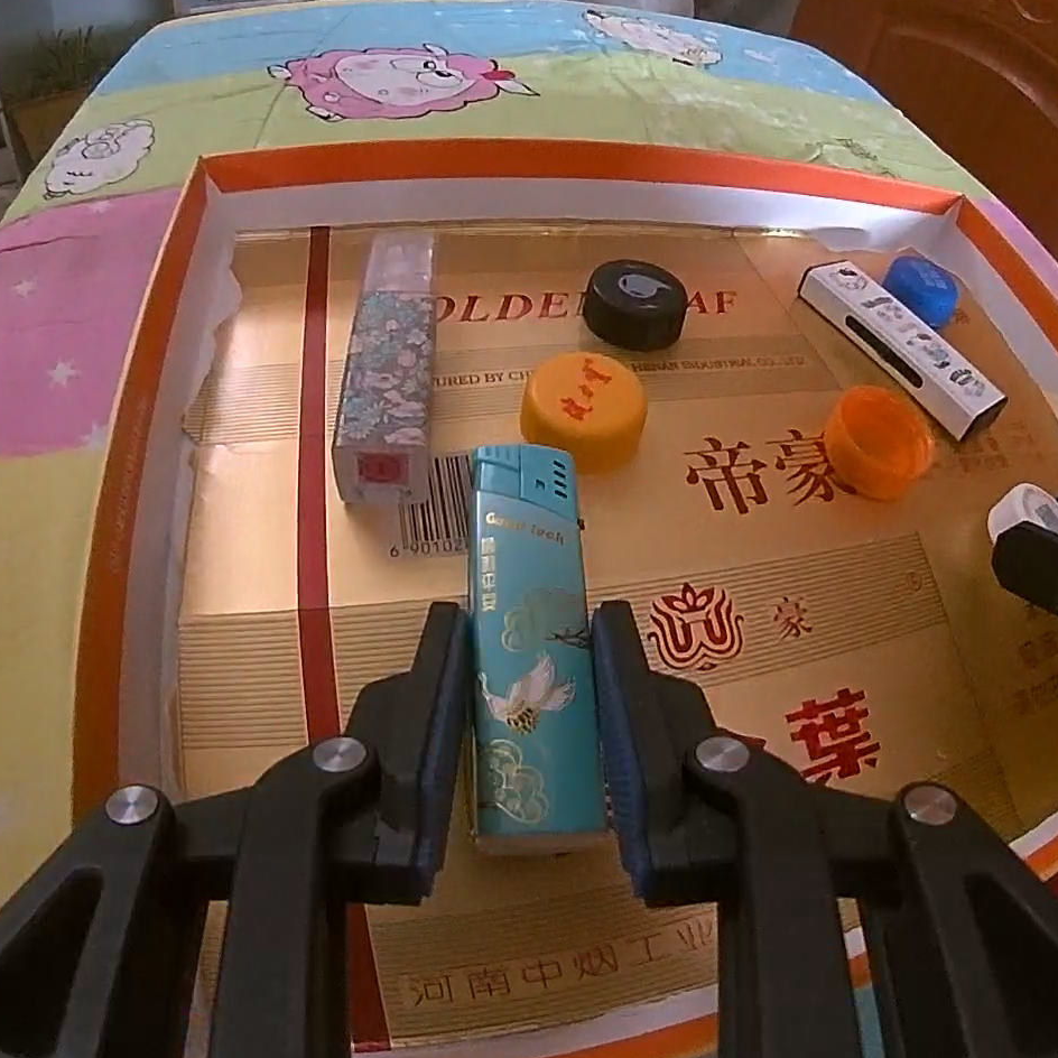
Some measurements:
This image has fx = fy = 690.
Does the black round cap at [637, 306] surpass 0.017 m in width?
Yep.
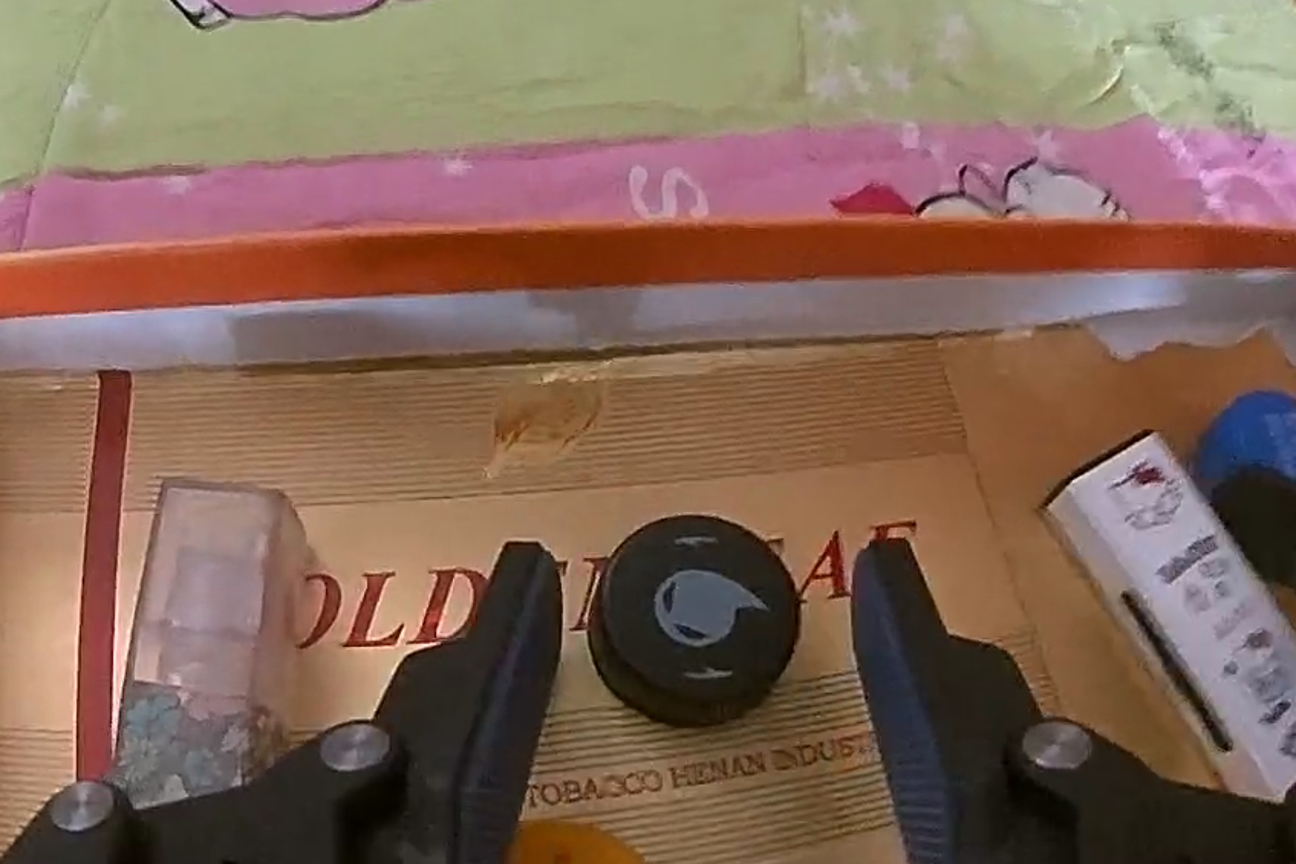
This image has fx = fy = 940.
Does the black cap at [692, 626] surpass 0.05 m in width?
Nope.
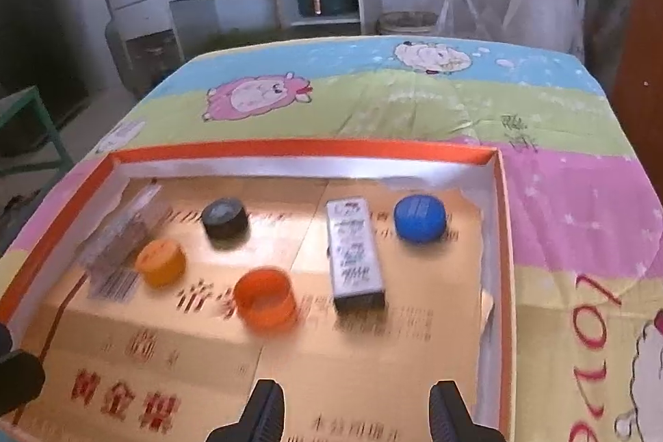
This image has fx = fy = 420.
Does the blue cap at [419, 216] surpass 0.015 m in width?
Yep.
